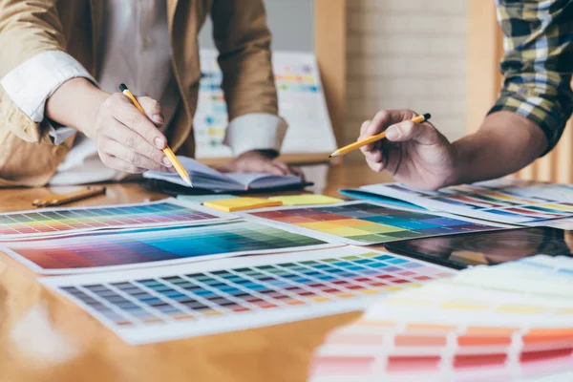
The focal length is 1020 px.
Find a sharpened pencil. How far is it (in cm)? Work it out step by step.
Position in the image: (167, 148)
Opposite edges: (121, 84), (192, 186)
Size in pixels = sqrt((192 - 121)^2 + (186 - 84)^2) = 124 px
True size: about 14.3 cm
Depth = focal length * true size / size in pixels = 1020 * 14.3 / 124 = 117.6 cm
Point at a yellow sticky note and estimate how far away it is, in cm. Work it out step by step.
Position in the image: (241, 203)
Opposite edges: (203, 204), (282, 202)
Size in pixels = sqrt((282 - 203)^2 + (204 - 202)^2) = 79 px
True size: about 9.9 cm
Depth = focal length * true size / size in pixels = 1020 * 9.9 / 79 = 127.8 cm
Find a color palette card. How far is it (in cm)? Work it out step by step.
Position in the image: (239, 292)
Opposite edges: (41, 281), (451, 272)
Size in pixels = sqrt((451 - 41)^2 + (281 - 272)^2) = 410 px
True size: about 36.3 cm
Depth = focal length * true size / size in pixels = 1020 * 36.3 / 410 = 90.3 cm
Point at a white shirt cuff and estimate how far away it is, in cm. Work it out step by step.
Position in the image: (255, 133)
Opposite edges: (224, 137), (286, 127)
Size in pixels = sqrt((286 - 224)^2 + (137 - 127)^2) = 63 px
True size: about 10.7 cm
Depth = focal length * true size / size in pixels = 1020 * 10.7 / 63 = 173.2 cm
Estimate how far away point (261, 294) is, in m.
0.895
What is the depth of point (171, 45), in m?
1.625
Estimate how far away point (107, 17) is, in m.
1.604
